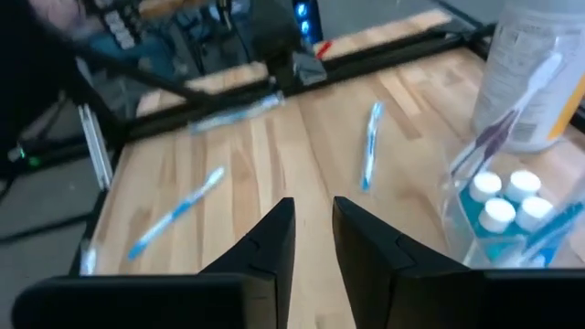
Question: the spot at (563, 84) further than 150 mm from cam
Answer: Yes.

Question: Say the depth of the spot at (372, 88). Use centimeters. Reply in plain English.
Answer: Seen from the camera, the spot at (372, 88) lies at a depth of 56.2 cm.

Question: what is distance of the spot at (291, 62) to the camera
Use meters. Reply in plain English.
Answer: In this image, the depth of the spot at (291, 62) is roughly 0.570 m.

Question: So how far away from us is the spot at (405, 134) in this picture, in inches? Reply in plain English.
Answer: Seen from the camera, the spot at (405, 134) lies at a depth of 18.2 in.

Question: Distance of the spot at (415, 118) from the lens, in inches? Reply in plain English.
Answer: In camera coordinates, the spot at (415, 118) has a depth of 19.0 in.

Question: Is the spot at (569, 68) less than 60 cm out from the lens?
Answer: Yes.

